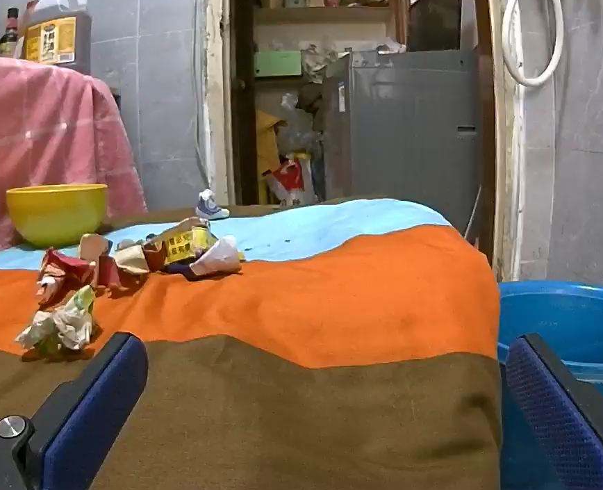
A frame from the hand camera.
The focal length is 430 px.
[request] Tell me the distance between the camera and the yellow bowl at (57, 214).
[reply] The estimated depth of the yellow bowl at (57, 214) from the camera is 42.3cm.
[request] Which is nearest the camera out of pixel (516, 206) and the blue bucket at (592, 346)?
[reply] Between pixel (516, 206) and the blue bucket at (592, 346), the one more in the foreground is the blue bucket at (592, 346).
[request] What's the depth of pixel (487, 208) in this frame?
[reply] Seen from the camera, pixel (487, 208) lies at a depth of 107.2cm.
